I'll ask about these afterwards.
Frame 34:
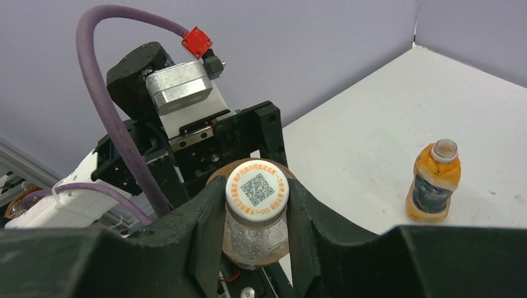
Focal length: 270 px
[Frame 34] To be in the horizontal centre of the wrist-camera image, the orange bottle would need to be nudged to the left.
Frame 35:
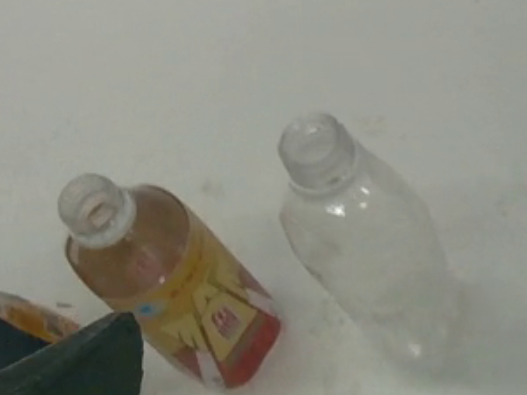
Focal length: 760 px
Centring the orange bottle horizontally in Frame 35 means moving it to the right.
